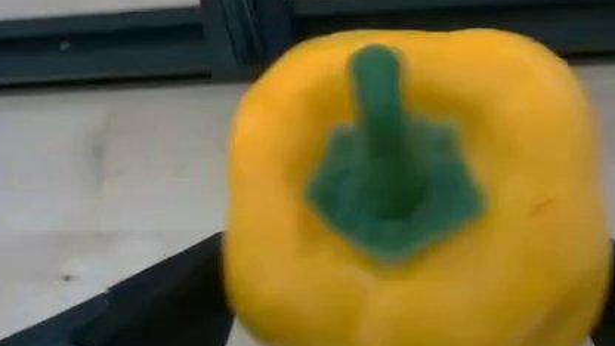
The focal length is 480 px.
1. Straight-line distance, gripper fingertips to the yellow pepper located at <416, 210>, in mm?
30 millimetres
